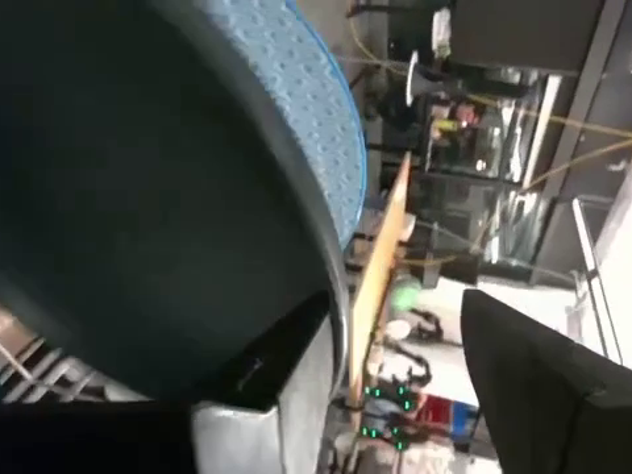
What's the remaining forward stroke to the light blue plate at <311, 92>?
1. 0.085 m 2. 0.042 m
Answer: 1
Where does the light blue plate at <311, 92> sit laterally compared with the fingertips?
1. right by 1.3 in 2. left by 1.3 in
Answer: 2
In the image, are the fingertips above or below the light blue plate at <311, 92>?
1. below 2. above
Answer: 1
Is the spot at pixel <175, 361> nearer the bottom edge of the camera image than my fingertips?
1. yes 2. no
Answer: 1
